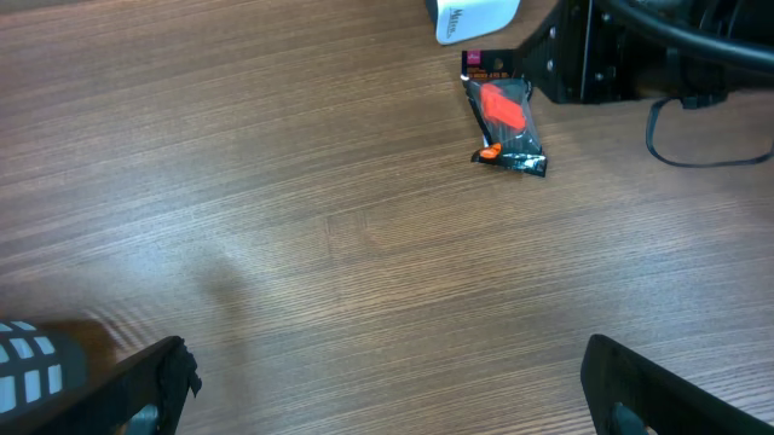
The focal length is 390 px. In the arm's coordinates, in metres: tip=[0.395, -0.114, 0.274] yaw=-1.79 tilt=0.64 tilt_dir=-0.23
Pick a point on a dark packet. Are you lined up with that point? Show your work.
Dark packet: at (498, 92)
Spot straight below the gripper: (381, 308)
Offset right in the picture ≈ 0.116 m
Offset up in the picture ≈ 0.216 m
Picture right, in the arm's axes = (cos(yaw), sin(yaw)) = (cos(-1.79), sin(-1.79)) = (-0.217, -0.976)
Picture up, in the arm's axes = (-sin(yaw), cos(yaw)) = (0.976, -0.217)
Move = offset right × picture right + offset up × picture up = 0.116 × (-0.217, -0.976) + 0.216 × (0.976, -0.217) = (0.186, -0.160) m
Goal = tip + move = (0.395, -0.114) + (0.186, -0.160) = (0.581, -0.274) m
Distance to move = √(0.186² + (-0.160)²) = 0.245 m
Lined up (within 0.02 m)? 0.245 ≥ 0.02, so no
